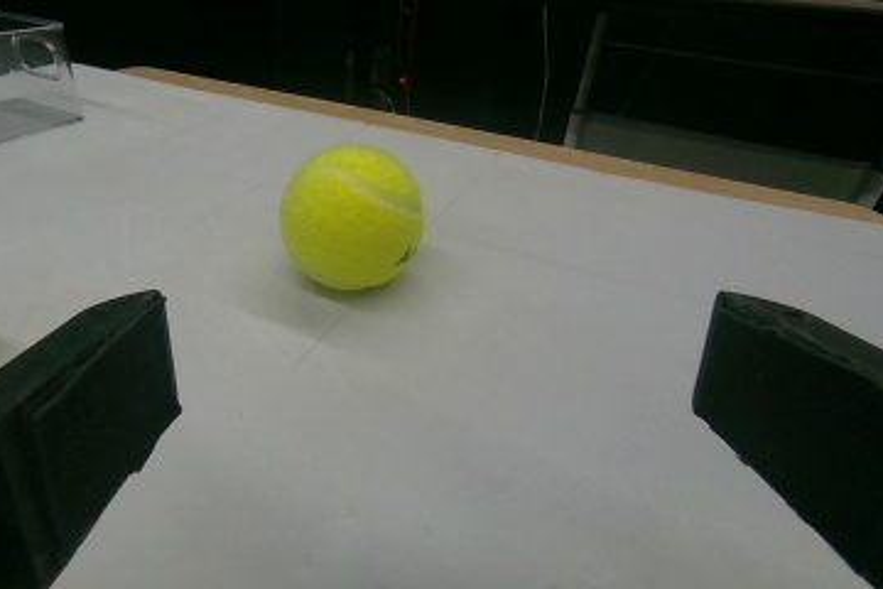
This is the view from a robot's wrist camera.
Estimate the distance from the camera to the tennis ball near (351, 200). Approximately 21.8 centimetres
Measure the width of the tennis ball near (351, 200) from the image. Approximately 6.2 centimetres
